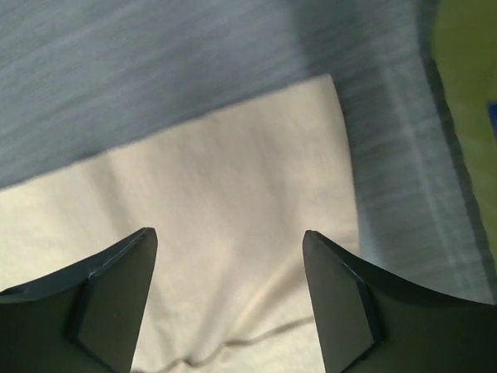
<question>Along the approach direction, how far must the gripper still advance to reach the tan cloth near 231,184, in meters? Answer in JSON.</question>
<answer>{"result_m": 0.057}</answer>
